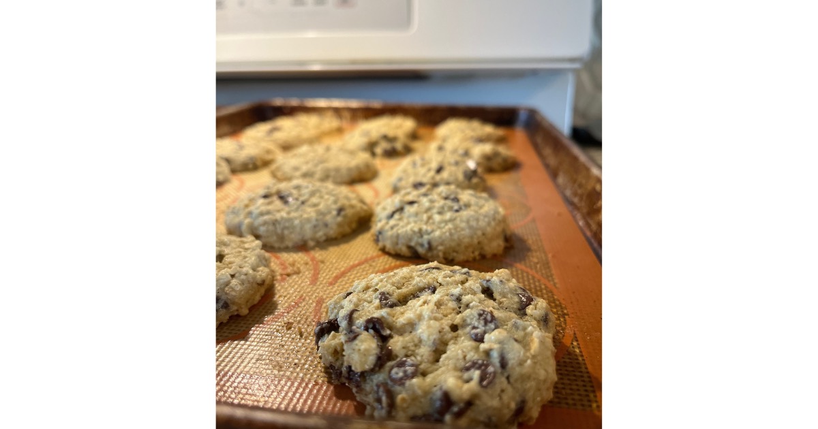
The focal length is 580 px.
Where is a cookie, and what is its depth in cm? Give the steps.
Location: (298, 213)
Edge pixels: (224, 218), (369, 208)
Size in the image = sqrt((369 - 224)**2 + (218 - 208)**2) = 145 px
Real size ~ 7.2 cm
Depth = focal length * real size / size in the image = 580 * 7.2 / 145 = 28.8 cm
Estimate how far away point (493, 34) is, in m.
0.399
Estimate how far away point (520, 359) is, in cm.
16.9
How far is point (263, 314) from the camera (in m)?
0.225
